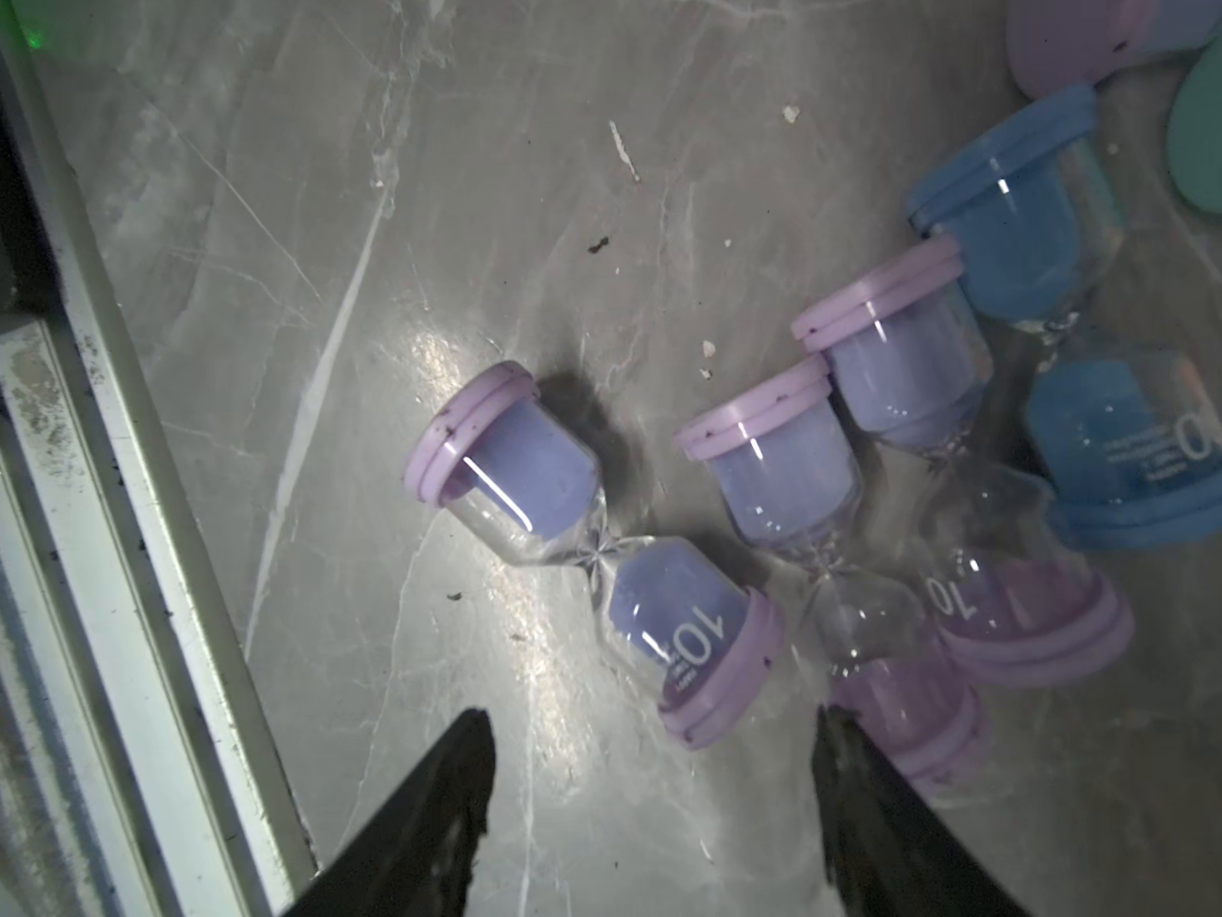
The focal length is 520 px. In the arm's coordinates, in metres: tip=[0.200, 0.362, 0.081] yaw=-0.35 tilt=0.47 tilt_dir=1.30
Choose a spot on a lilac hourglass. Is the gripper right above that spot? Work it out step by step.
Lilac hourglass: at (595, 553)
Going straight down, the gripper lands at: (652, 663)
Offset right in the image ≈ -0.019 m
Offset up in the image ≈ 0.020 m
Image right, in the arm's axes = (cos(yaw), sin(yaw)) = (cos(-0.35), sin(-0.35)) = (0.939, -0.343)
Image up, in the arm's axes = (-sin(yaw), cos(yaw)) = (0.343, 0.939)
Move = offset right · image right + offset up · image up = -0.019 · (0.939, -0.343) + 0.020 · (0.343, 0.939) = (-0.011, 0.025) m
New position = tip + move = (0.200, 0.362) + (-0.011, 0.025) = (0.189, 0.387) m
Distance to move = √((-0.011)² + 0.025²) = 0.027 m
Lined up (within 0.02 m)? 0.027 ≥ 0.02, so no
